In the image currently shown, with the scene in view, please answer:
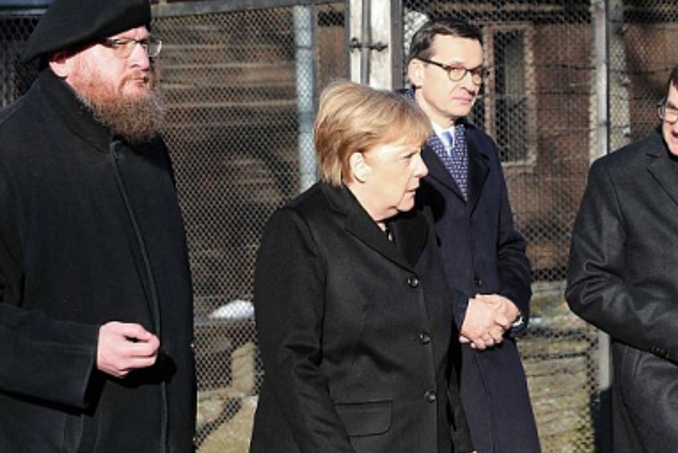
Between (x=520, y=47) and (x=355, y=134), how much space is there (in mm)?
10198

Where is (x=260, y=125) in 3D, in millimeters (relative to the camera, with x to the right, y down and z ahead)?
(-433, -555, 10441)

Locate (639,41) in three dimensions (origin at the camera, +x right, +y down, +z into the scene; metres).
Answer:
(2.71, -1.66, 17.05)

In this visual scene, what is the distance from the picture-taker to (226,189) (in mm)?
10205

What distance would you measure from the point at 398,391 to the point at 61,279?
2.91 feet

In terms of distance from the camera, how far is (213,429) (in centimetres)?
1002

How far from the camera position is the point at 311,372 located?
14.7 ft

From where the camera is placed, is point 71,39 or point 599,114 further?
point 599,114

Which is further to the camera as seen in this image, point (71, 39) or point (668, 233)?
point (668, 233)

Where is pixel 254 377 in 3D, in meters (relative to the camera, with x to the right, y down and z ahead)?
(-0.46, 0.83, 10.53)

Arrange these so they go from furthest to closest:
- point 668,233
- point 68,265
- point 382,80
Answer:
1. point 382,80
2. point 668,233
3. point 68,265

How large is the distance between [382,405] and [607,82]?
3833 mm

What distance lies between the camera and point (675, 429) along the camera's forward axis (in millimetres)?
5434

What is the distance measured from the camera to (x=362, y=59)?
7882 millimetres

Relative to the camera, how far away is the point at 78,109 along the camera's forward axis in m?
4.28

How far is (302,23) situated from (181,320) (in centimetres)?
547

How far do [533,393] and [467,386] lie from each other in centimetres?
536

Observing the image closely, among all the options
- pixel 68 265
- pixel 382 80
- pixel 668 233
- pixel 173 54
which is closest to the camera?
pixel 68 265

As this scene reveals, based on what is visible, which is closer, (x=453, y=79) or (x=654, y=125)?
(x=453, y=79)

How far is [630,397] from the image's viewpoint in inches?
219

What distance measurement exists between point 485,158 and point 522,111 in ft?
32.3

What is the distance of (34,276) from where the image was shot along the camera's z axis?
13.7 ft

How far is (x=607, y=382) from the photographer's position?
8144mm
